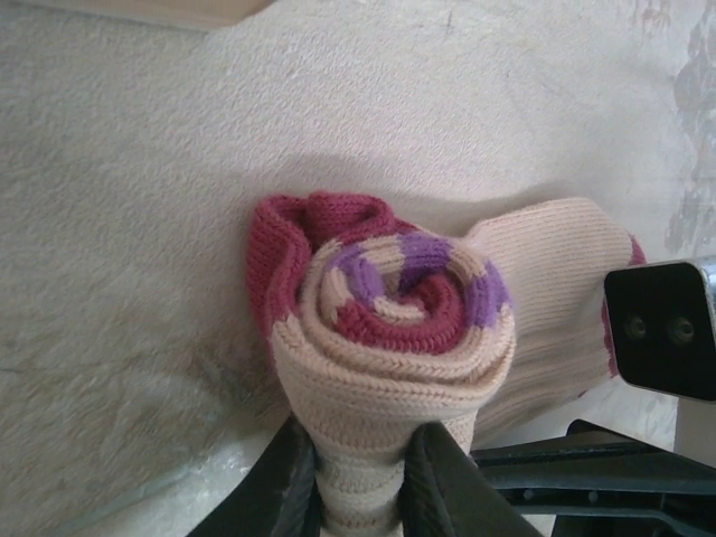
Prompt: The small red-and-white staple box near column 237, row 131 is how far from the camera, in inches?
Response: not visible

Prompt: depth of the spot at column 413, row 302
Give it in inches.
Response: 3.3

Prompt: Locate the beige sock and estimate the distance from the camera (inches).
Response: column 392, row 336, 2.9 inches

